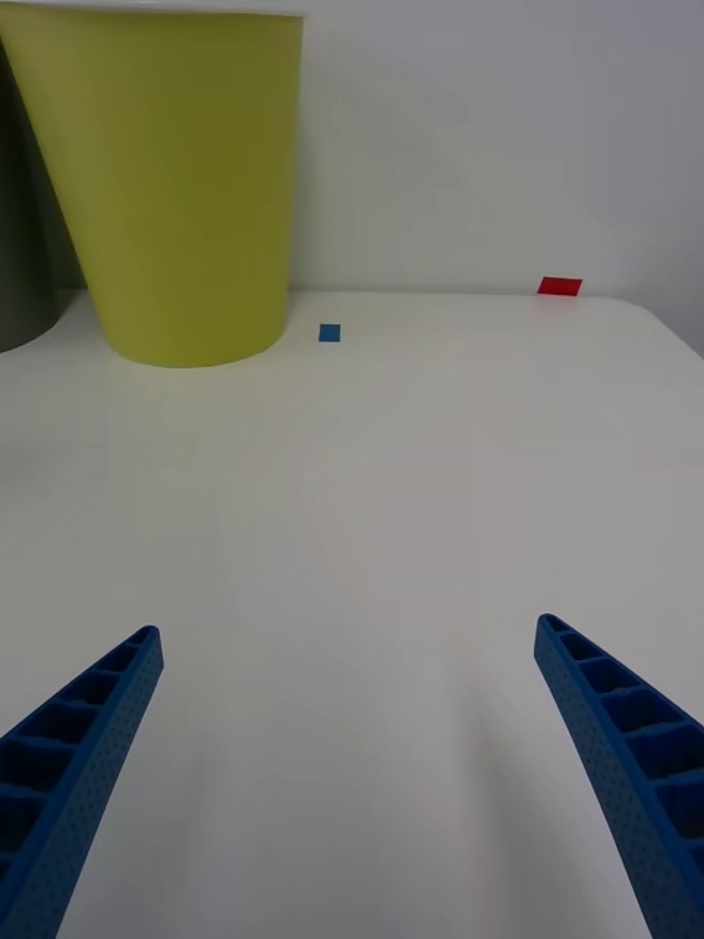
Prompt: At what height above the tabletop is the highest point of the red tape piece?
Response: ~1.5 cm.

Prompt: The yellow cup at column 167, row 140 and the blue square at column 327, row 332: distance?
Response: ~20.8 cm.

